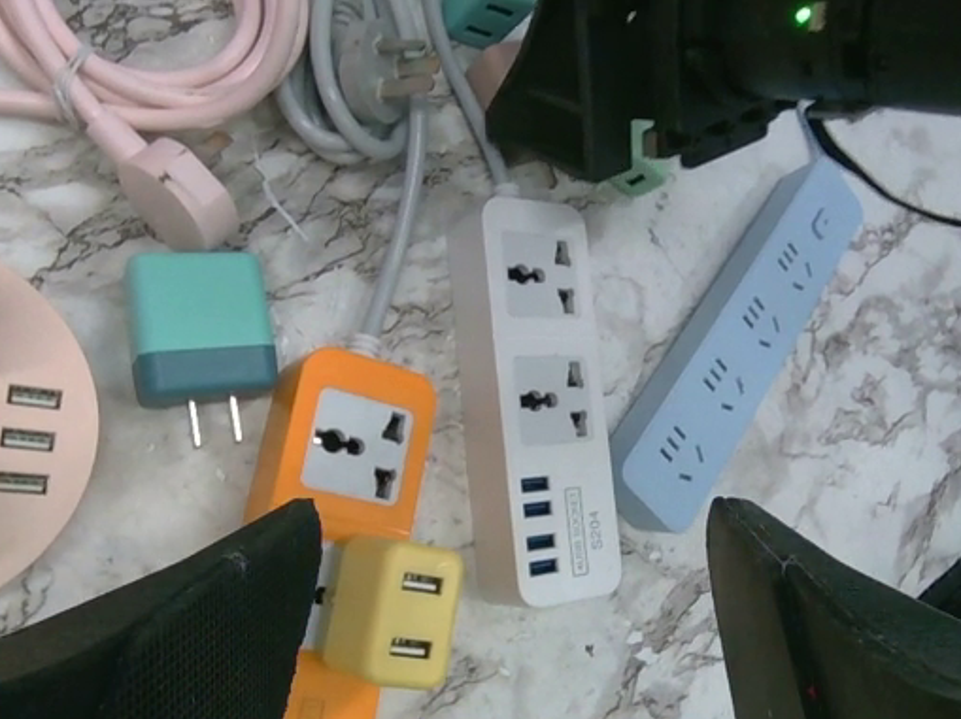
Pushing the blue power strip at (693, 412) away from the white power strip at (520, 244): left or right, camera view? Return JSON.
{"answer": "right"}

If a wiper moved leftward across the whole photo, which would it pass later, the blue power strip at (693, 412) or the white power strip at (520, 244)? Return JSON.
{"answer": "the white power strip"}

